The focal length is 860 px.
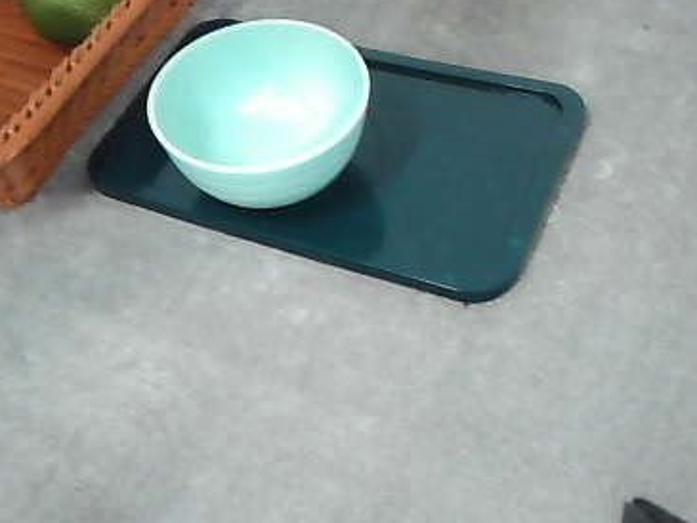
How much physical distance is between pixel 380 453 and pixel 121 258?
19.1 centimetres

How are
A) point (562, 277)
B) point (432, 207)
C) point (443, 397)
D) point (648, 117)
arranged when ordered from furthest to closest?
point (648, 117) → point (432, 207) → point (562, 277) → point (443, 397)

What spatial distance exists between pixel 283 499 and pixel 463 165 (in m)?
0.220

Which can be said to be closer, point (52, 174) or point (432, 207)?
point (432, 207)

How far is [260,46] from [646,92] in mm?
227

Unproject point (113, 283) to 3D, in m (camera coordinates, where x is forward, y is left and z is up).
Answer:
(0.471, 0.130, -0.012)

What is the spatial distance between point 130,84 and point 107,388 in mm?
234

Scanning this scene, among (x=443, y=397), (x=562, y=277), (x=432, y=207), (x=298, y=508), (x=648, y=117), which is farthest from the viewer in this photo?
(x=648, y=117)

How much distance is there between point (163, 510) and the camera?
0.384 metres

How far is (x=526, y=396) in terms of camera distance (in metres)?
0.407

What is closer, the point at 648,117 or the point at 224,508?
the point at 224,508

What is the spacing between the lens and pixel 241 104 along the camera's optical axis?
51.4 cm

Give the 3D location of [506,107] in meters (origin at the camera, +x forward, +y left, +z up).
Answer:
(0.524, -0.093, 0.091)

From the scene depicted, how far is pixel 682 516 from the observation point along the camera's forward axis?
1.202 feet

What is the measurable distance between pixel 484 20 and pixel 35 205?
31.0cm

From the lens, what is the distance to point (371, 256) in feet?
1.518

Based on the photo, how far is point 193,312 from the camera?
17.88 inches

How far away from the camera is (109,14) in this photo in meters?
0.517

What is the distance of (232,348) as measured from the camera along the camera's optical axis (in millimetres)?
438

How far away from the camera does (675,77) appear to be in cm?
53.1

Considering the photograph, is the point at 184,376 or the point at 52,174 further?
the point at 52,174

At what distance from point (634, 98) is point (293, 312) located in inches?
9.55

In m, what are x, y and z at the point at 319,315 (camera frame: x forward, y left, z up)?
(0.446, 0.015, -0.028)
